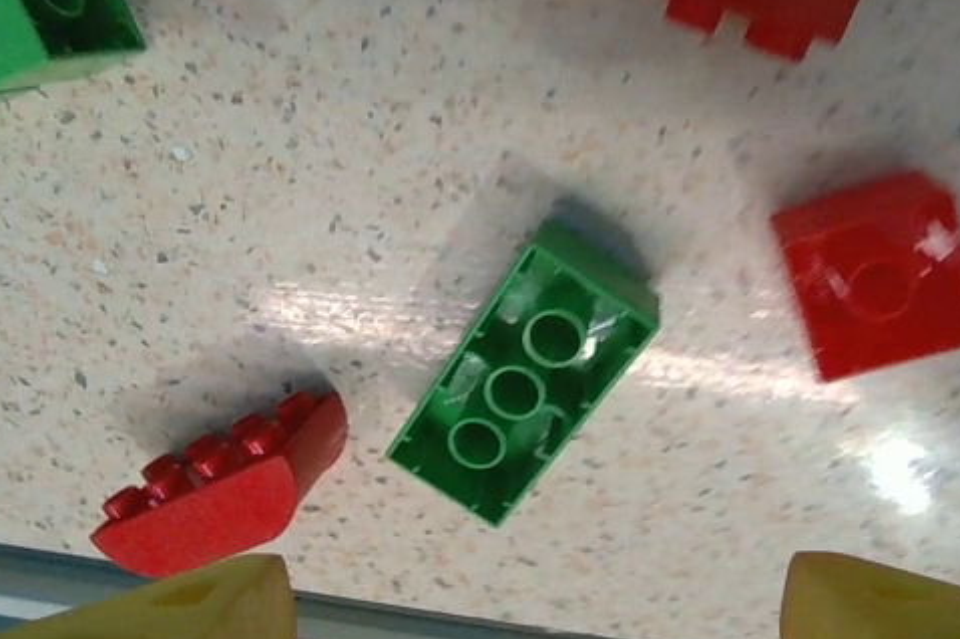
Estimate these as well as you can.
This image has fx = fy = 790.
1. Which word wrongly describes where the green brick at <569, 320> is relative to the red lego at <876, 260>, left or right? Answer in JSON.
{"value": "right"}
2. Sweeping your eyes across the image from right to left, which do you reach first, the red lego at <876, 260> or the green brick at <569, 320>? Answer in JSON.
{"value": "the red lego"}
